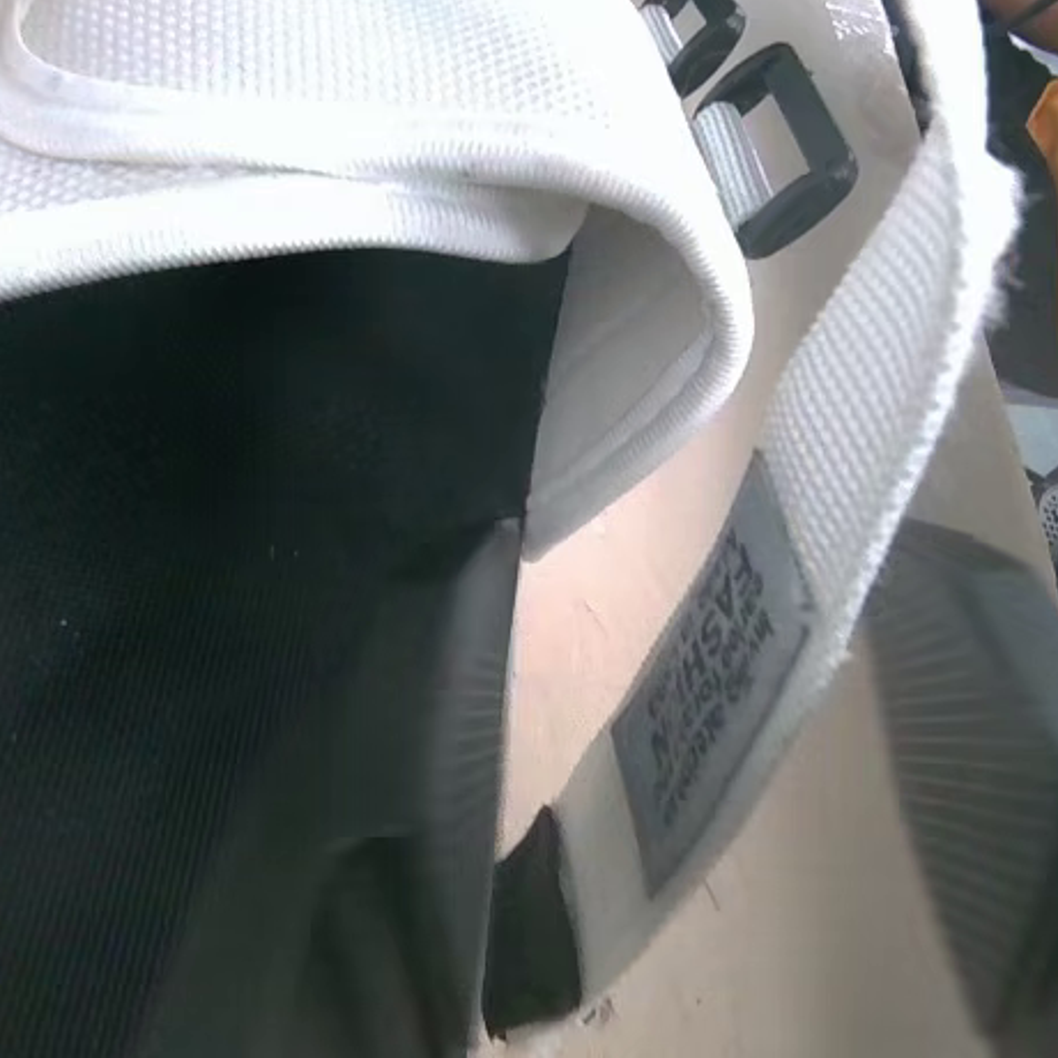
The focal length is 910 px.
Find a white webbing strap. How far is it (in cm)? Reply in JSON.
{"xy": [863, 401], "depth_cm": 6.5}
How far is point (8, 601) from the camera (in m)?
0.090
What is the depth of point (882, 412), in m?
0.063
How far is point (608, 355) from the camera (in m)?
0.114
